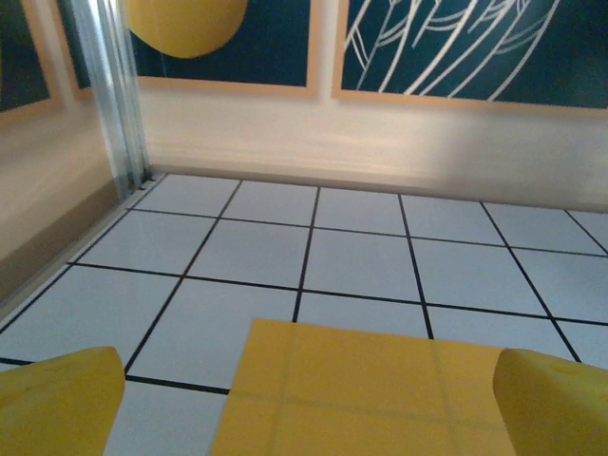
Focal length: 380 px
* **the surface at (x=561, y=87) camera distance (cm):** 42
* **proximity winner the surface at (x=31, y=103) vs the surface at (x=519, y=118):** surface at (x=31, y=103)
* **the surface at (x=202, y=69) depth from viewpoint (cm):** 46
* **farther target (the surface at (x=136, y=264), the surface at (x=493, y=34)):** surface at (x=493, y=34)
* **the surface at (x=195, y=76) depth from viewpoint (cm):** 46
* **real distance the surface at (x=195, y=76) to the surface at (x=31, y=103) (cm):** 18
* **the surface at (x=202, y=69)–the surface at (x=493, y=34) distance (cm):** 33
